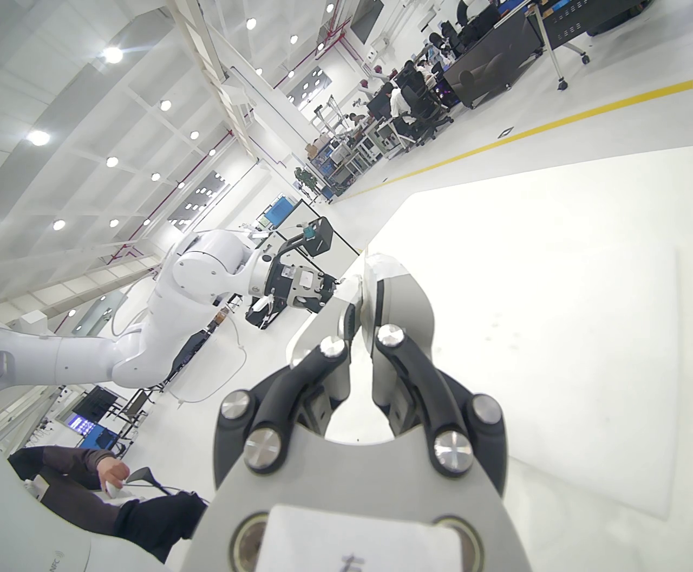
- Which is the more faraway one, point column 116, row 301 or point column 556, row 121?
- Point column 116, row 301
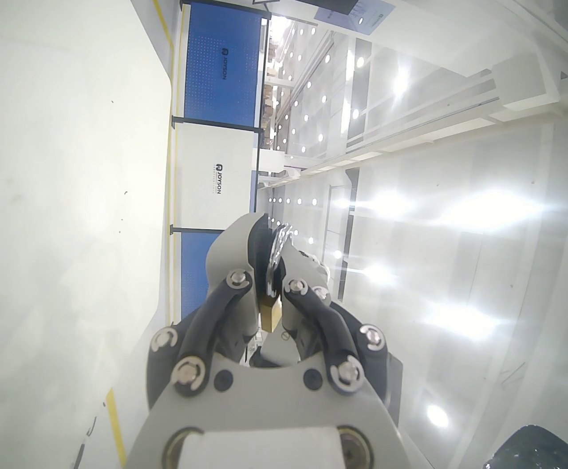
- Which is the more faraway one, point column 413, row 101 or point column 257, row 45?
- Point column 413, row 101
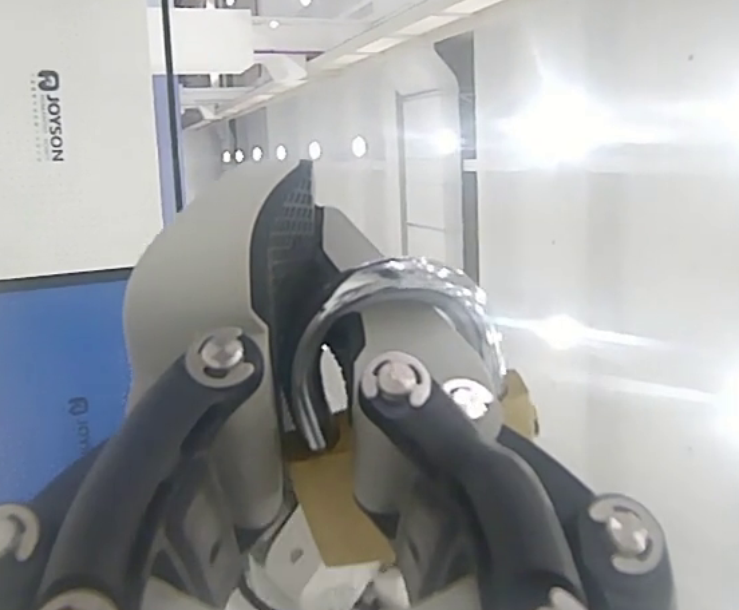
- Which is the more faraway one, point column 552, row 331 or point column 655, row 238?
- Point column 552, row 331
